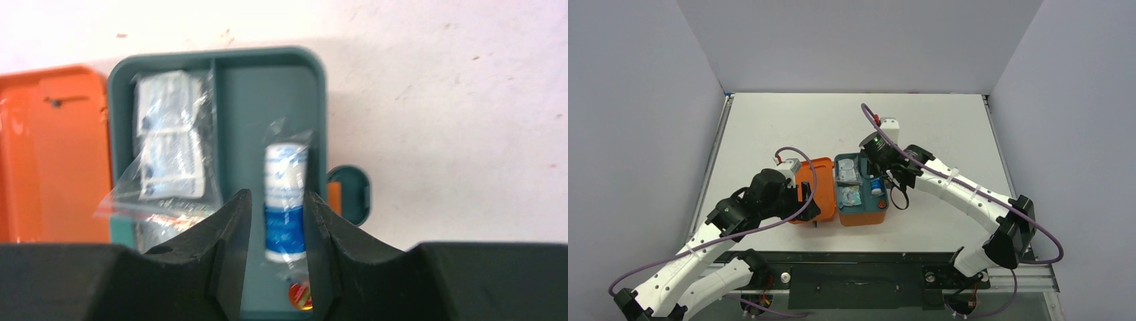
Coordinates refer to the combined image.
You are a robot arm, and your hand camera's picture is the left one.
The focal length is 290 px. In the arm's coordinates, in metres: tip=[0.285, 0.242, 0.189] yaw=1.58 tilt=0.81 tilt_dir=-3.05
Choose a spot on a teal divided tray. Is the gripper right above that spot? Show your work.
Teal divided tray: at (268, 57)
Spot straight below the gripper: (282, 182)
Offset right in the picture ~ -0.010 m
Offset up in the picture ~ 0.086 m
Picture right, in the arm's axes = (cos(yaw), sin(yaw)) = (cos(1.58), sin(1.58)) = (-0.009, 1.000)
Picture up, in the arm's axes = (-sin(yaw), cos(yaw)) = (-1.000, -0.009)
Move = offset right * picture right + offset up * picture up = -0.010 * (-0.009, 1.000) + 0.086 * (-1.000, -0.009) = (-0.086, -0.011) m
Goal = tip + move = (0.285, 0.242) + (-0.086, -0.011) = (0.199, 0.231) m
Distance to move = sqrt((-0.086)**2 + (-0.011)**2) = 0.087 m
Lined up (within 0.02 m)? 0.087 >= 0.02, so no
